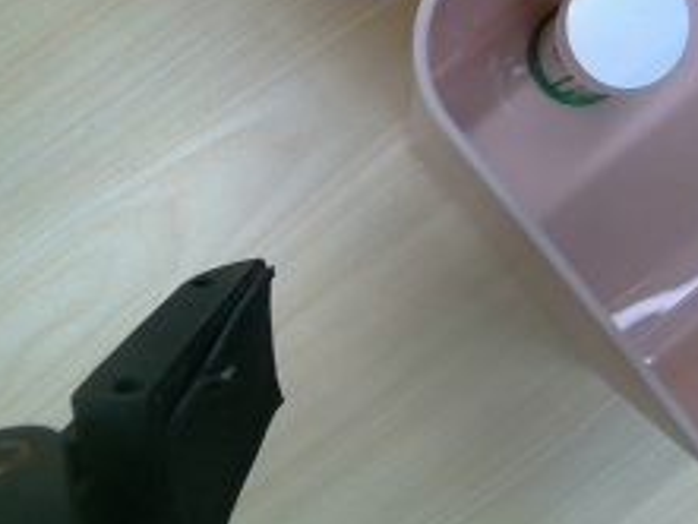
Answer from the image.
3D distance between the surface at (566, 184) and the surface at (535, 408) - 9.2 centimeters
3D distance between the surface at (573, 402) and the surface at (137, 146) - 19.8 centimeters
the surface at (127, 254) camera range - 27.2 centimeters
